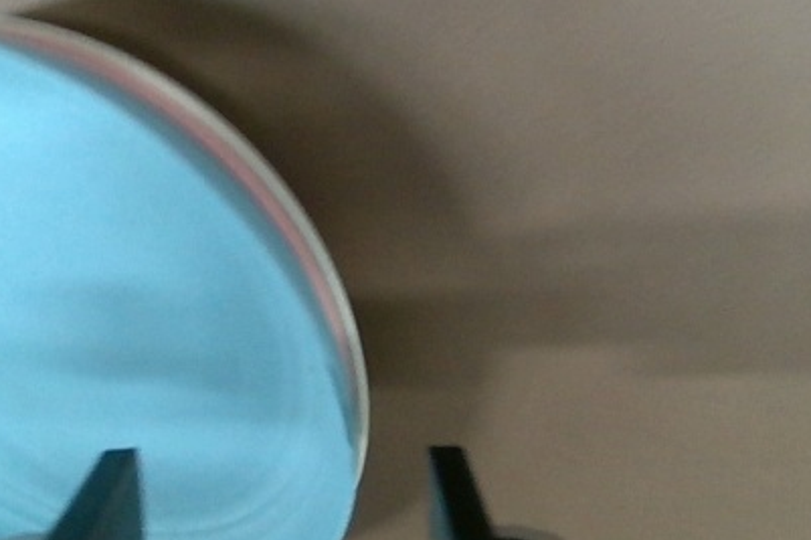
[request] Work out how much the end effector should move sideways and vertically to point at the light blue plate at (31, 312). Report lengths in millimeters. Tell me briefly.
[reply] About 77 millimetres to the left and 18 millimetres up.
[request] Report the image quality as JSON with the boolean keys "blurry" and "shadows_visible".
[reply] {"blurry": true, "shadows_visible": true}
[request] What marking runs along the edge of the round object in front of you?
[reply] A pinkish band follows its curved edge, just inside a pale outer rim.
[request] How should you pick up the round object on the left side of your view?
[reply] Grip it gently by its thin rim and keep it level as you lift.
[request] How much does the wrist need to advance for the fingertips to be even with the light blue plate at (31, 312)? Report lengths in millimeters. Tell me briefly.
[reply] About 64 millimetres, forward only.
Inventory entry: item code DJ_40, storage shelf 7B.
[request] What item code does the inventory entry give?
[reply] DJ_40
